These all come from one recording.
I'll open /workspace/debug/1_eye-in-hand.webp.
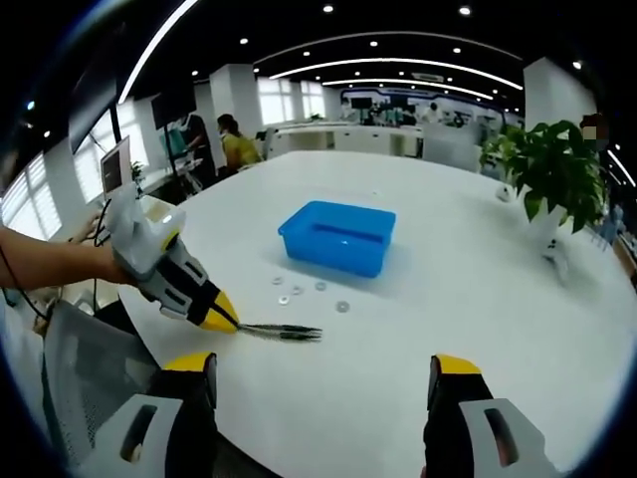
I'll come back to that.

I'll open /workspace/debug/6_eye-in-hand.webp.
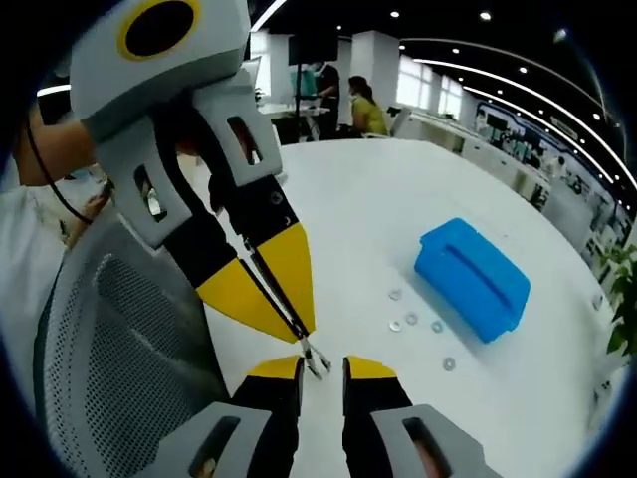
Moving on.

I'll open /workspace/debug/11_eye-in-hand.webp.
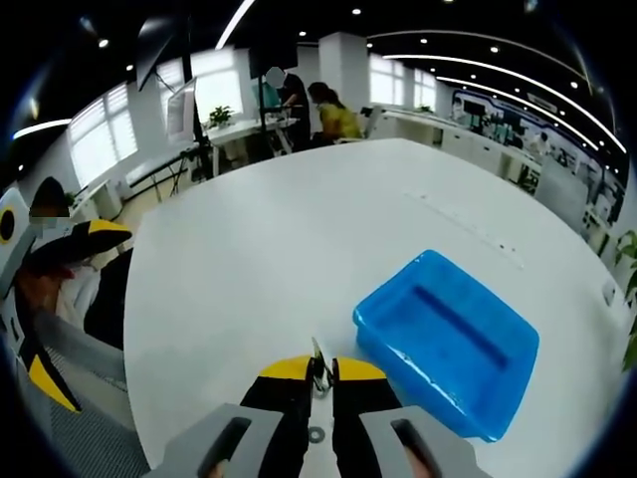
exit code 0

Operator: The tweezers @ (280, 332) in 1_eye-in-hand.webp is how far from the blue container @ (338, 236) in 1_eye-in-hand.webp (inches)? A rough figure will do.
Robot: 8
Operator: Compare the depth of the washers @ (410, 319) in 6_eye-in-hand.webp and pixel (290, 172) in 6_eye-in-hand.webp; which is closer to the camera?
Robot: washers @ (410, 319) in 6_eye-in-hand.webp
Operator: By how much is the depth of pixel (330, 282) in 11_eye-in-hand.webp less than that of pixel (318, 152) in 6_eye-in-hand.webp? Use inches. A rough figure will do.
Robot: 15
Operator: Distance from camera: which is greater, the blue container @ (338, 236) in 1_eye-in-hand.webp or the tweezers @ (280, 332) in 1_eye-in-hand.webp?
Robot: blue container
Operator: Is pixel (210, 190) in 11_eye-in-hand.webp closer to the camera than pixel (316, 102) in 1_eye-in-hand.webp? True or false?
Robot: True
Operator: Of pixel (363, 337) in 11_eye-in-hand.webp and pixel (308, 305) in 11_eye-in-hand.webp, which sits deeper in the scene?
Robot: pixel (308, 305) in 11_eye-in-hand.webp
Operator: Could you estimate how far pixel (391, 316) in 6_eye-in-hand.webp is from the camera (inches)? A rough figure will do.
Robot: 9
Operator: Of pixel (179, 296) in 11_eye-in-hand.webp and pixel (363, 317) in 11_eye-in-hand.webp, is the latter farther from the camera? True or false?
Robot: False
